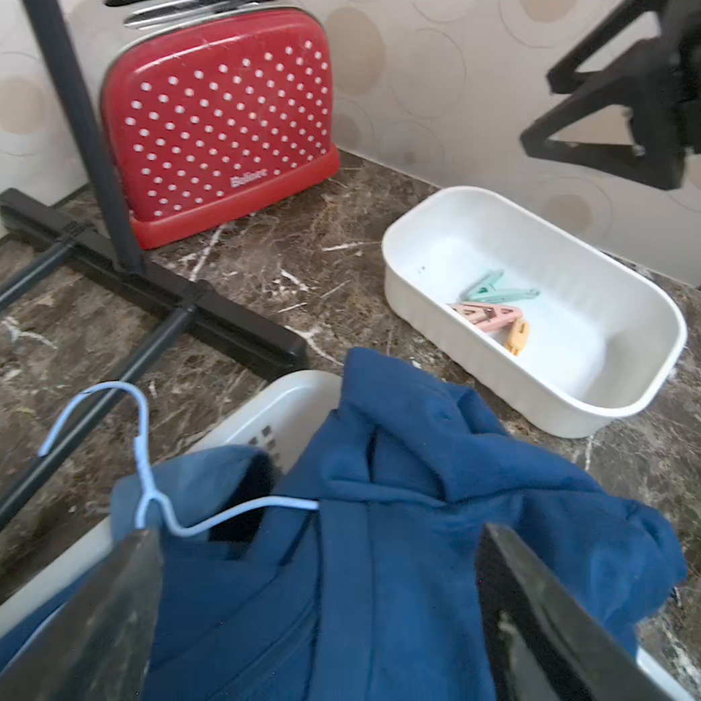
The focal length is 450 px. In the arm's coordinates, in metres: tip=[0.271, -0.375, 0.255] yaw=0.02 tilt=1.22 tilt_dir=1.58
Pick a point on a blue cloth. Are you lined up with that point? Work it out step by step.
Blue cloth: pixel (329, 609)
Going straight down, the gripper lands at: (312, 642)
Offset right in the picture ~ 0.007 m
Offset up in the picture ~ 0.010 m
Picture right, in the arm's axes = (cos(yaw), sin(yaw)) = (cos(0.02), sin(0.02)) = (1.000, 0.020)
Picture up, in the arm's axes = (-sin(yaw), cos(yaw)) = (-0.020, 1.000)
Move = offset right * picture right + offset up * picture up = 0.007 * (1.000, 0.020) + 0.010 * (-0.020, 1.000) = (0.007, 0.010) m
Target = tip + move = (0.271, -0.375) + (0.007, 0.010) = (0.278, -0.365) m
Length of the move = sqrt(0.007**2 + 0.010**2) = 0.012 m
Lined up (within 0.02 m)? 0.012 < 0.02, so yes
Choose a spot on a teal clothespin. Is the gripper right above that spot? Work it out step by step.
Teal clothespin: pixel (481, 293)
Going straight down, the gripper lands at: (312, 642)
Offset right in the picture ~ 0.172 m
Offset up in the picture ~ 0.290 m
Picture right, in the arm's axes = (cos(yaw), sin(yaw)) = (cos(0.02), sin(0.02)) = (1.000, 0.020)
Picture up, in the arm's axes = (-sin(yaw), cos(yaw)) = (-0.020, 1.000)
Move = offset right * picture right + offset up * picture up = 0.172 * (1.000, 0.020) + 0.290 * (-0.020, 1.000) = (0.166, 0.293) m
Target = tip + move = (0.271, -0.375) + (0.166, 0.293) = (0.437, -0.082) m
Length of the move = sqrt(0.166**2 + 0.293**2) = 0.337 m
Lined up (within 0.02 m)? 0.337 >= 0.02, so no
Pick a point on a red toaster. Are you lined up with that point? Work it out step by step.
Red toaster: pixel (203, 58)
Going straight down, the gripper lands at: (312, 642)
Offset right in the picture ~ -0.100 m
Offset up in the picture ~ 0.393 m
Picture right, in the arm's axes = (cos(yaw), sin(yaw)) = (cos(0.02), sin(0.02)) = (1.000, 0.020)
Picture up, in the arm's axes = (-sin(yaw), cos(yaw)) = (-0.020, 1.000)
Move = offset right * picture right + offset up * picture up = -0.100 * (1.000, 0.020) + 0.393 * (-0.020, 1.000) = (-0.108, 0.391) m
Target = tip + move = (0.271, -0.375) + (-0.108, 0.391) = (0.163, 0.016) m
Length of the move = sqrt((-0.108)**2 + 0.391**2) = 0.406 m
Lined up (within 0.02 m)? 0.406 >= 0.02, so no
